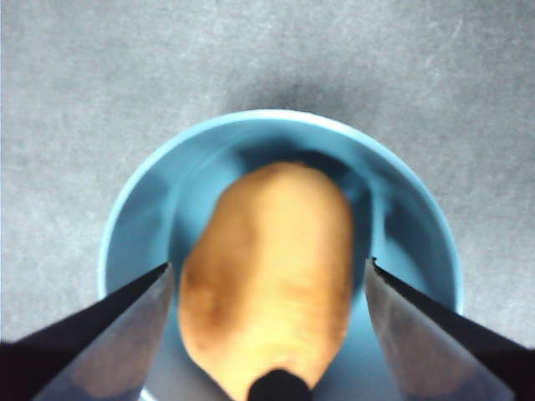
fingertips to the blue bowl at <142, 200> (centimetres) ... 4.8 to the left, 2.2 up and 1.2 forward
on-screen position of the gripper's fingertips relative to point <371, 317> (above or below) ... above
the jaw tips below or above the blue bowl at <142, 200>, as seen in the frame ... below
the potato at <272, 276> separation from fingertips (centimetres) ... 1.6
